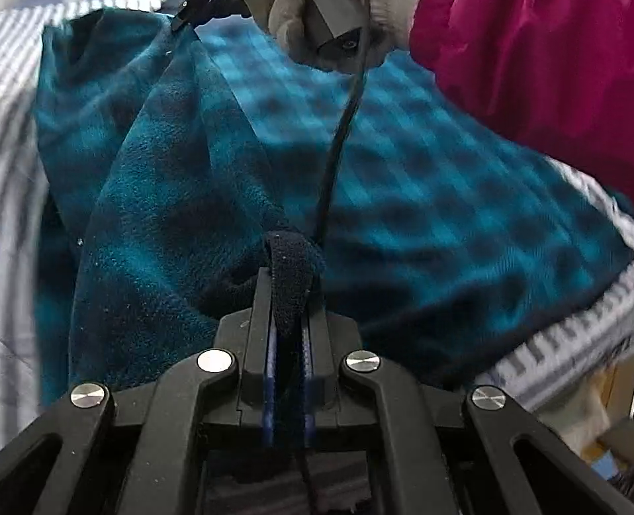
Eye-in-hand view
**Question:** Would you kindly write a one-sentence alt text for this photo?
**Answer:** A black gripper pinches a teal and black plaid cloth lying on a striped surface.

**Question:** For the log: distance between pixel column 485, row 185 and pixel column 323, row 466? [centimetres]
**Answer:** I get 28.4 cm.

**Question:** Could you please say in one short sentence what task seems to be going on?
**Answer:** A gripper seems to be handling or folding a piece of fabric on a bed-like surface.

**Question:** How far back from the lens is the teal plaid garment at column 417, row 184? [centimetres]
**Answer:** Around 33.6 cm.

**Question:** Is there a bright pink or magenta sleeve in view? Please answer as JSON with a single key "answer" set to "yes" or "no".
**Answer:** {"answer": "yes"}

